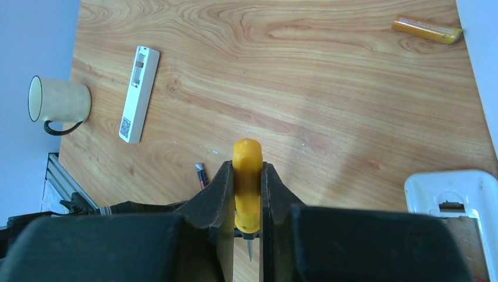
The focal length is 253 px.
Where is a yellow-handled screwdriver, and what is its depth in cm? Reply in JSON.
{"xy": [247, 159], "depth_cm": 12.5}
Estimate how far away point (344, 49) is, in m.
0.22
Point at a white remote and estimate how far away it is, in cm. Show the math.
Location: (139, 94)
Edges: (129, 142), (149, 48)
Apparent size = √((149 − 129)² + (142 − 48)²) = 96 px
True size ≈ 14.7 cm
Distance from the camera = focal length × true size ÷ apparent size = 253 × 14.7 ÷ 96 = 38.7 cm
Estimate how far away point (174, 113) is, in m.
0.36
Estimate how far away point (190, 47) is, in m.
0.34
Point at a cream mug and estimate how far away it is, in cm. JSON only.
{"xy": [59, 102], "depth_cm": 47.6}
